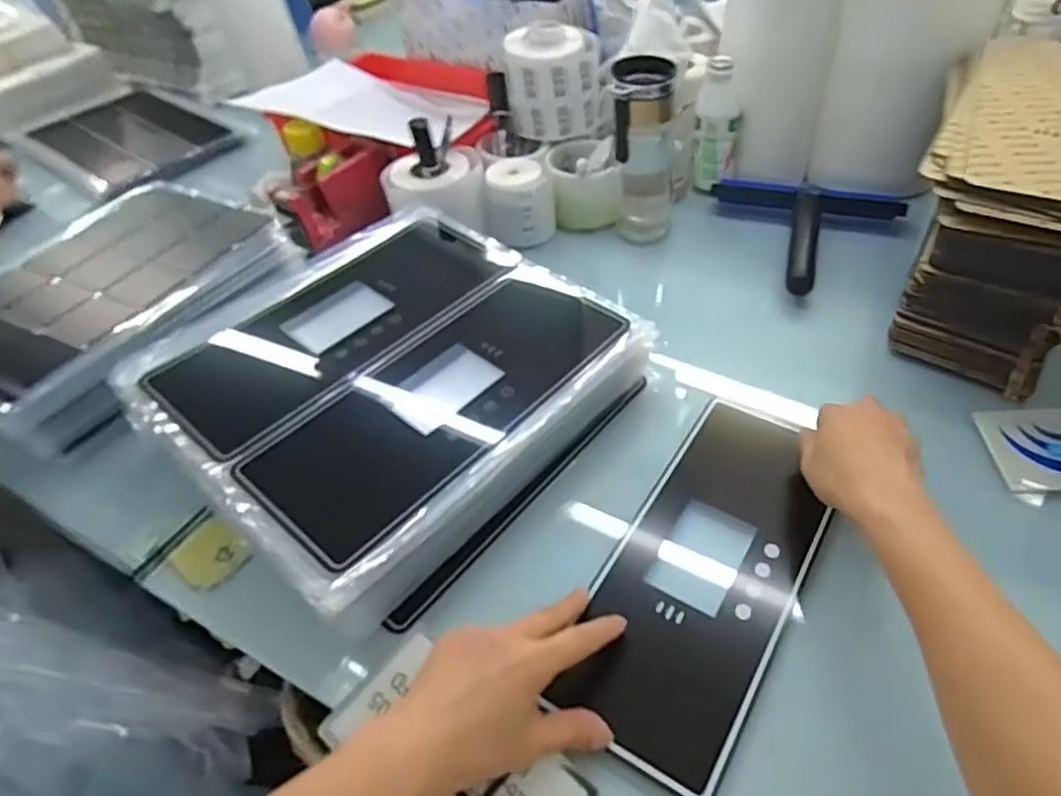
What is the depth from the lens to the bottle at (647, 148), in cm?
71.1
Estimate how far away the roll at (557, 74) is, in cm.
75.9
